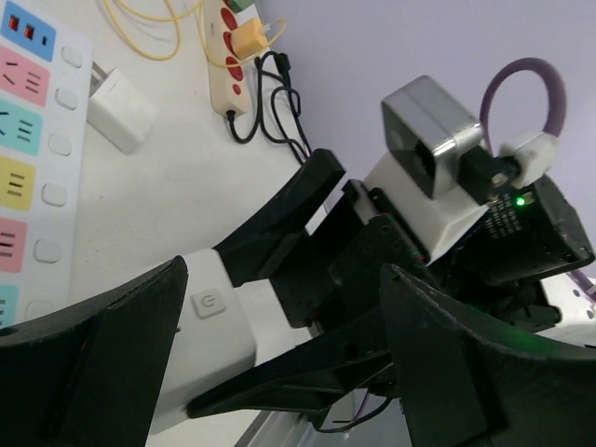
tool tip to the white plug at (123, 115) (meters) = 0.263
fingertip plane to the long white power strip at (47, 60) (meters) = 0.193
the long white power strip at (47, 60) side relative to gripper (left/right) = left
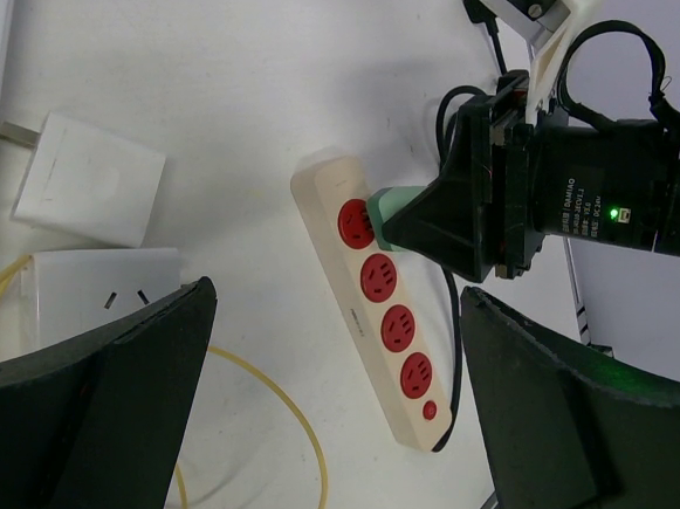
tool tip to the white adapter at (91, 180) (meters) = 0.147
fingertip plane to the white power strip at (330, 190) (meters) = 0.149
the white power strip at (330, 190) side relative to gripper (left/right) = left
